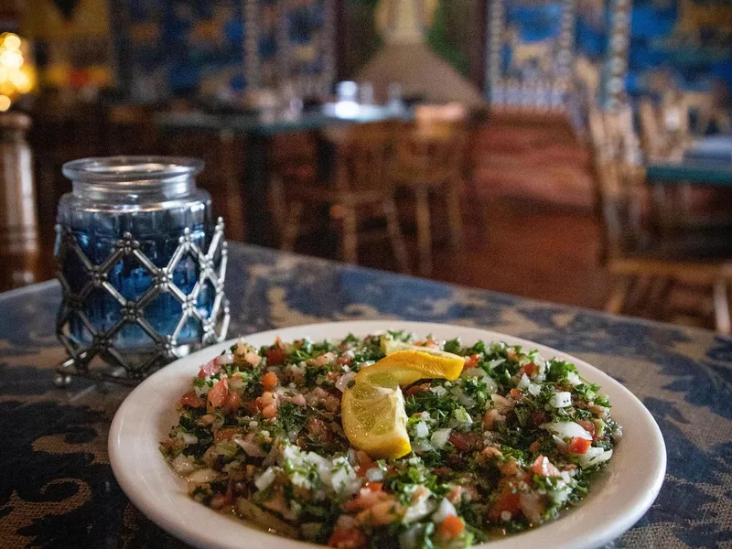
Q1. Could you figure out which of the point at [16, 420] and the white onion piece @ [566, 429] is farther away?
A1. the point at [16, 420]

Q2. What depth would a depth sensor at the camera report for the lemon wedge @ [388, 401]? Answer in cm.
A2. ~41.4 cm

Q3. I'd like the distance from the camera to the candle holder @ [136, 266]. Answer in cm.
A3. ~49.5 cm

Q4. Estimate how far from the lens the metal lattice holder @ [136, 309] is. Answer in cm.
A4. ~49.2 cm

Q5. What's the front-to-back distance from the point at [522, 437] to the point at [646, 371], relative to the camera? Answer in cm.
A5. ~12.1 cm

